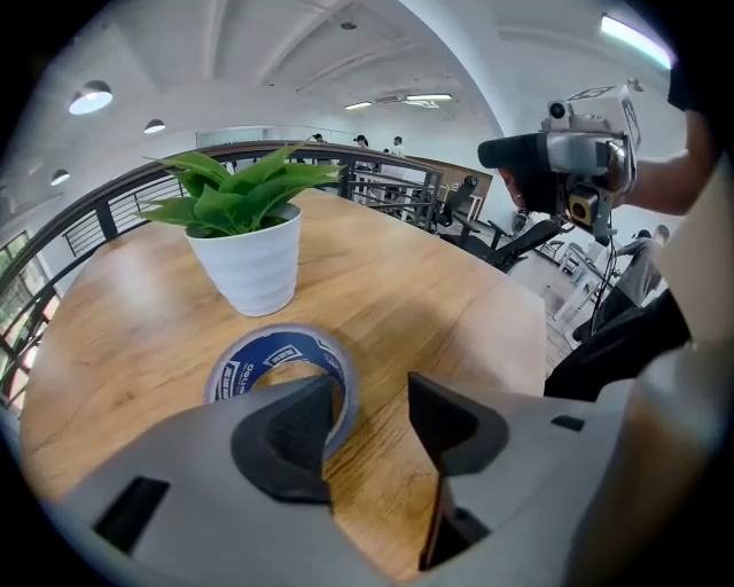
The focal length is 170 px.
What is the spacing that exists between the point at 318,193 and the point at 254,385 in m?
0.781

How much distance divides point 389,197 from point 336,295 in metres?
2.737

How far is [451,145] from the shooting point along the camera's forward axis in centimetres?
361.6

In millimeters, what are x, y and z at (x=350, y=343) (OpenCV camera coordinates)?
(-17, 51, 162)

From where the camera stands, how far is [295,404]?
6.1 cm

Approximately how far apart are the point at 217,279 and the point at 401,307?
0.197 metres

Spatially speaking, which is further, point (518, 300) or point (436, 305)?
point (518, 300)

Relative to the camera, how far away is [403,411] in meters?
0.120

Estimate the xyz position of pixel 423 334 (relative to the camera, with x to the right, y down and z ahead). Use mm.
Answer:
(62, 48, 184)

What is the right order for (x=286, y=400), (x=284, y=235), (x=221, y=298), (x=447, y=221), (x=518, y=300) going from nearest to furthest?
1. (x=286, y=400)
2. (x=284, y=235)
3. (x=221, y=298)
4. (x=518, y=300)
5. (x=447, y=221)

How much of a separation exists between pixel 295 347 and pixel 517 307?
1.146ft

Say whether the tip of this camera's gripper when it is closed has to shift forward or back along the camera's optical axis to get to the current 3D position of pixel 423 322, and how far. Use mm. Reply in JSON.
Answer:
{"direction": "forward", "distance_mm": 88}

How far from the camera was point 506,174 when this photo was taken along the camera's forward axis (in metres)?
0.126

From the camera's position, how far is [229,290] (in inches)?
5.16

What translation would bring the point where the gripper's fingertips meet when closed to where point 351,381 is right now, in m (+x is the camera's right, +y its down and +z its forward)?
(-0.017, 0.000, -0.015)

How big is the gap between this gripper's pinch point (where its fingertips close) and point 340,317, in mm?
89

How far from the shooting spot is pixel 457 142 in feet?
11.463

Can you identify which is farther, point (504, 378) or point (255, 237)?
point (504, 378)

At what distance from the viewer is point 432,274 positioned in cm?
28.7

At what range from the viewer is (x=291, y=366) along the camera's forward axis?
13.3 cm

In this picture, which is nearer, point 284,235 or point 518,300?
point 284,235

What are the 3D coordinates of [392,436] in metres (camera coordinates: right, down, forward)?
(0.018, 0.107, 0.104)

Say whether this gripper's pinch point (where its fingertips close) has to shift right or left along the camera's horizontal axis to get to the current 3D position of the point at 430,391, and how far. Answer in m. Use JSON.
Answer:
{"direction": "right", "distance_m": 0.021}

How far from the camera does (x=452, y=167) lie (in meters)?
3.883

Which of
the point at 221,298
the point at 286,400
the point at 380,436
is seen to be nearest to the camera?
the point at 286,400

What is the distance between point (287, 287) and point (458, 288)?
0.825 feet

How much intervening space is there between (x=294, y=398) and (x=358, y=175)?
322.5 cm
